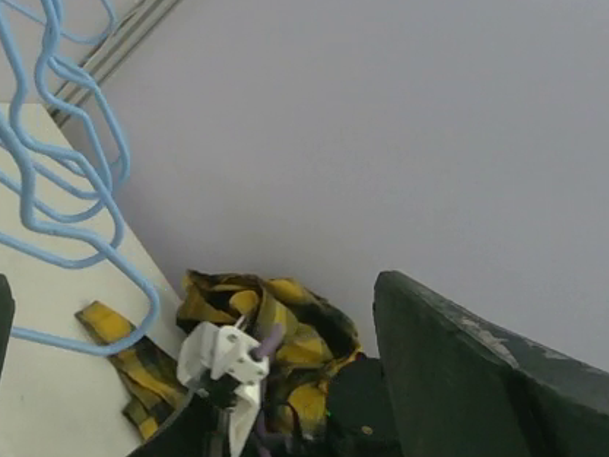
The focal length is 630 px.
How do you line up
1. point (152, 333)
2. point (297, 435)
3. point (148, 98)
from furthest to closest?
point (148, 98) > point (152, 333) > point (297, 435)

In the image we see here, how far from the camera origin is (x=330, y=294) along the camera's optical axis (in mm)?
938

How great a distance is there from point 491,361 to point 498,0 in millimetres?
814

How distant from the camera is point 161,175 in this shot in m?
0.973

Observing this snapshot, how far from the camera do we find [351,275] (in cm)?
92.6

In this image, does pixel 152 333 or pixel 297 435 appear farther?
pixel 152 333

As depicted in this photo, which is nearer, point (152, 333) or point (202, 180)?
point (152, 333)

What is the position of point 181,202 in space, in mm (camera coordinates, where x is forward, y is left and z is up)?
(972, 193, 41)

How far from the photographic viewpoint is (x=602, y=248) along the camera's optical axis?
842 millimetres

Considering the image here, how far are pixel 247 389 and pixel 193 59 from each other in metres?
0.671

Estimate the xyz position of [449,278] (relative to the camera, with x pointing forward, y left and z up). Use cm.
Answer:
(89.3, -18.8, -6.5)

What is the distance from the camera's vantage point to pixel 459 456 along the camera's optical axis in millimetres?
106

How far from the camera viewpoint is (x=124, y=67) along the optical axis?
0.956 metres

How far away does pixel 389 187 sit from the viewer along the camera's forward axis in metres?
0.892

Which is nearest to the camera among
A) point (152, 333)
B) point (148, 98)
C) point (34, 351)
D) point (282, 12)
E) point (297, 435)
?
point (297, 435)

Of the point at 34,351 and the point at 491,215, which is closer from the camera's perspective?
the point at 34,351

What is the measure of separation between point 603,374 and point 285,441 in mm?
352

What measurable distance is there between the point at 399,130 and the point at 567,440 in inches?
32.21

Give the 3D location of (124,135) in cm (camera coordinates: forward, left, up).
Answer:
(97.5, 28.7, 14.9)

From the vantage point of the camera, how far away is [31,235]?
0.749 metres

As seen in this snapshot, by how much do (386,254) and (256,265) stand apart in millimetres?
192

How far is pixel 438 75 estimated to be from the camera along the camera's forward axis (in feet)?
2.795

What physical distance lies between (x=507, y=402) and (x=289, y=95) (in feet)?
2.761
